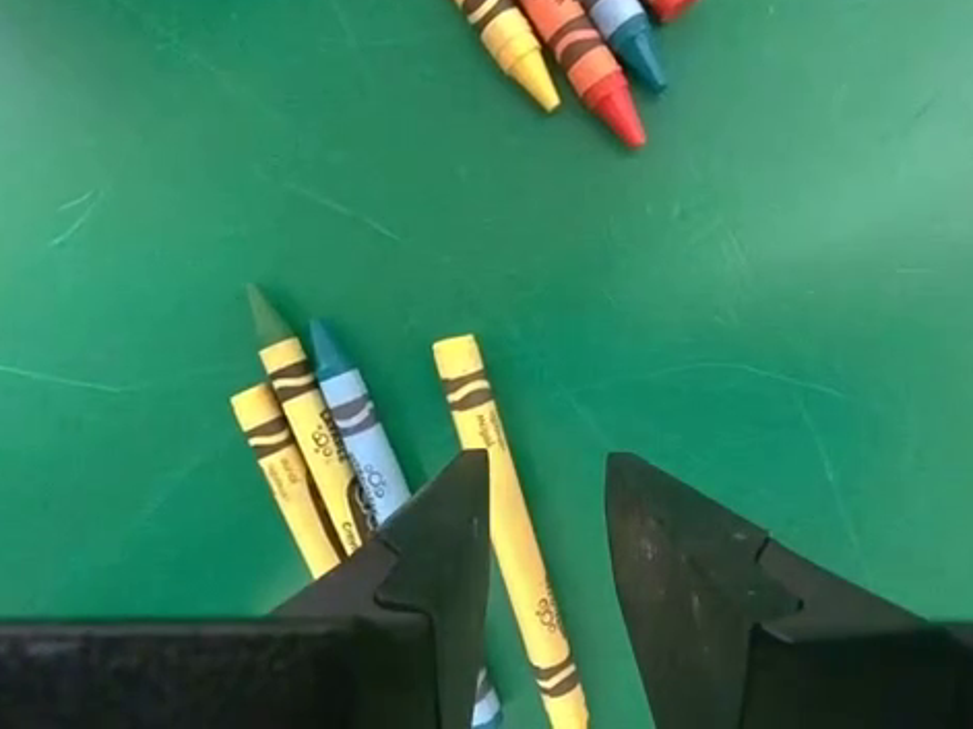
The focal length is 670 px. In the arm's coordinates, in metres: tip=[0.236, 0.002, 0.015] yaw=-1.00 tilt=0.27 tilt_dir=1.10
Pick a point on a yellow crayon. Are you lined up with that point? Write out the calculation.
Yellow crayon: at (457, 358)
Going straight down, the gripper lands at: (557, 444)
Offset right in the picture ~ -0.018 m
Offset up in the picture ~ 0.018 m
Picture right, in the arm's axes = (cos(yaw), sin(yaw)) = (cos(-1.00), sin(-1.00)) = (0.540, -0.841)
Picture up, in the arm's axes = (-sin(yaw), cos(yaw)) = (0.841, 0.540)
Move = offset right * picture right + offset up * picture up = -0.018 * (0.540, -0.841) + 0.018 * (0.841, 0.540) = (0.005, 0.025) m
Target = tip + move = (0.236, 0.002) + (0.005, 0.025) = (0.241, 0.027) m
Length of the move = sqrt(0.005**2 + 0.025**2) = 0.025 m
Lined up (within 0.02 m)? 0.025 >= 0.02, so no
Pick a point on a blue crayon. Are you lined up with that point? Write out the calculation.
Blue crayon: at (343, 387)
Going straight down, the gripper lands at: (557, 444)
Offset right in the picture ~ -0.042 m
Offset up in the picture ~ 0.011 m
Picture right, in the arm's axes = (cos(yaw), sin(yaw)) = (cos(-1.00), sin(-1.00)) = (0.540, -0.841)
Picture up, in the arm's axes = (-sin(yaw), cos(yaw)) = (0.841, 0.540)
Move = offset right * picture right + offset up * picture up = -0.042 * (0.540, -0.841) + 0.011 * (0.841, 0.540) = (-0.013, 0.041) m
Target = tip + move = (0.236, 0.002) + (-0.013, 0.041) = (0.223, 0.043) m
Length of the move = sqrt((-0.013)**2 + 0.041**2) = 0.043 m
Lined up (within 0.02 m)? 0.043 >= 0.02, so no
